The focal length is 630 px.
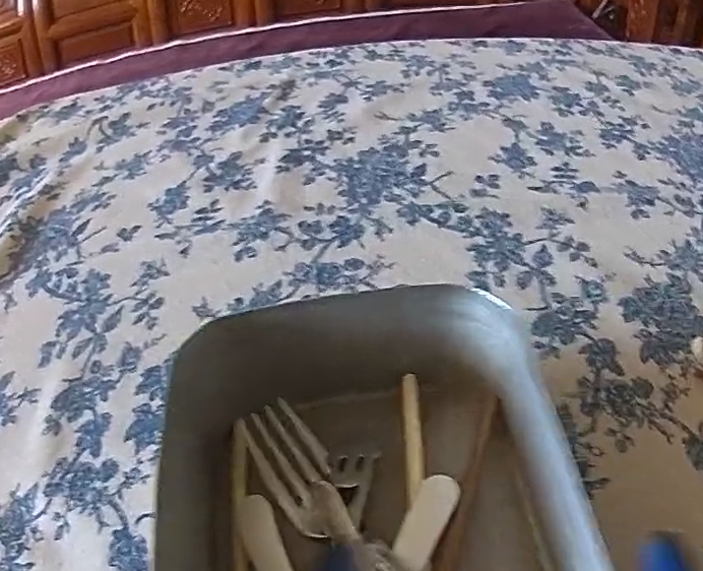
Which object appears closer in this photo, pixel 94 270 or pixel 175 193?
pixel 94 270

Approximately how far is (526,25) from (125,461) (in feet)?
3.39

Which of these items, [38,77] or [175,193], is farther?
[38,77]

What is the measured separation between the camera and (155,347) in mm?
301

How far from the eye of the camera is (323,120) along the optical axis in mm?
485

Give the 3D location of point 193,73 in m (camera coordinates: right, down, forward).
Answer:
(-0.174, -0.223, 0.621)

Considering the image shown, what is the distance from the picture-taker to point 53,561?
21.5 centimetres

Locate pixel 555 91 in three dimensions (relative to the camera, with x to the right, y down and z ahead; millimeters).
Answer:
(167, -174, 507)

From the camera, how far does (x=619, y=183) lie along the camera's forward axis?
38.2 cm

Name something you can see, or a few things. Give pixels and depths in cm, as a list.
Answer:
- utensil-filled metal tray (476, 548): 19.9 cm

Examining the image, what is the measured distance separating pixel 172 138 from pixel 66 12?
3.143ft

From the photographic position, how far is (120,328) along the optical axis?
1.038ft

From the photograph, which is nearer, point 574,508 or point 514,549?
point 574,508

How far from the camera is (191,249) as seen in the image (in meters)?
0.36

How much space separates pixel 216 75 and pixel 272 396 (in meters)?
0.45

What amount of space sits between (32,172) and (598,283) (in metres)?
0.47

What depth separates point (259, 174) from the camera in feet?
1.40

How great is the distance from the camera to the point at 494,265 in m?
0.32
